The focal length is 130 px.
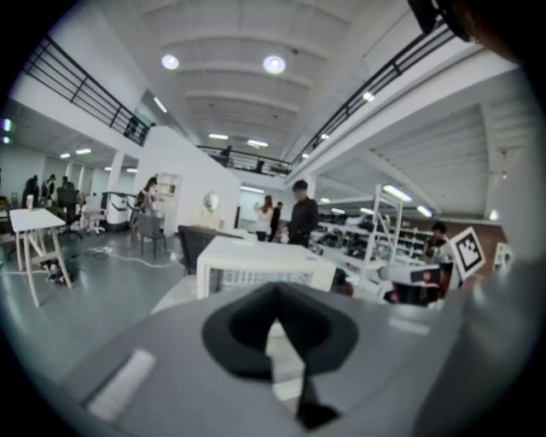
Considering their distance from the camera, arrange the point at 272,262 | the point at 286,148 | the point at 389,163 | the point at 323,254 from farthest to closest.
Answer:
the point at 286,148 > the point at 323,254 > the point at 389,163 > the point at 272,262

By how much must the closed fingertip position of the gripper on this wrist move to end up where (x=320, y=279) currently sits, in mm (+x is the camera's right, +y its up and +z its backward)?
(140, -141, -272)

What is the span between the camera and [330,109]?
11.215ft

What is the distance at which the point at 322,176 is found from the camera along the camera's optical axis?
360.5 cm

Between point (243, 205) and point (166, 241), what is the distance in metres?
3.500

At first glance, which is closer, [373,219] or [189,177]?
[373,219]

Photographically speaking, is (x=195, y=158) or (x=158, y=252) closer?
(x=158, y=252)

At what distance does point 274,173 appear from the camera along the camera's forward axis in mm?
5743

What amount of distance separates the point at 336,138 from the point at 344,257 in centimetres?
194.4

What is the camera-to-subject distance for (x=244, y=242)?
51.1 centimetres

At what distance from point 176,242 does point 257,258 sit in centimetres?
367.7

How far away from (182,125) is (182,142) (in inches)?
105.37

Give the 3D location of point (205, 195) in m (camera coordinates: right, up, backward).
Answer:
(-2.061, 0.733, -3.512)

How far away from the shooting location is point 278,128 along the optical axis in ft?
19.722

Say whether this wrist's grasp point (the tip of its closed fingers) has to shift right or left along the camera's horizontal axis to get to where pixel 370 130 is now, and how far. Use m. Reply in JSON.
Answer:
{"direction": "right", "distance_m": 1.220}

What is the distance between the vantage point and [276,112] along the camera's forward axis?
494.9 centimetres

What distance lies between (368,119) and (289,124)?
564.1cm

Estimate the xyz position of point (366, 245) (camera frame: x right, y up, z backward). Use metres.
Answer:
(1.290, -0.362, -1.568)

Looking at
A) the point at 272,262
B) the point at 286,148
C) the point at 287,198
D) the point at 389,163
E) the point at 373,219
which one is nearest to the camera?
the point at 272,262

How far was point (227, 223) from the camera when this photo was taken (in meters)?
3.731

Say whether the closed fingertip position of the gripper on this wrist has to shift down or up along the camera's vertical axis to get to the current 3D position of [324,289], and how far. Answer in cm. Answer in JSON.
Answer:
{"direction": "down", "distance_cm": 18.4}

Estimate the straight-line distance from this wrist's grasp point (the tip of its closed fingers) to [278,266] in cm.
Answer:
24.4

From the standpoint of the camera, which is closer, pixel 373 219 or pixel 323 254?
pixel 373 219

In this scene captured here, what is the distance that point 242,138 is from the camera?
701.8 cm

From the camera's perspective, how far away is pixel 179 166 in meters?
3.292

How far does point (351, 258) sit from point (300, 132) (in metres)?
5.446

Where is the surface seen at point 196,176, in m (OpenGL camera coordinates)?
(-2.377, 1.327, -3.463)
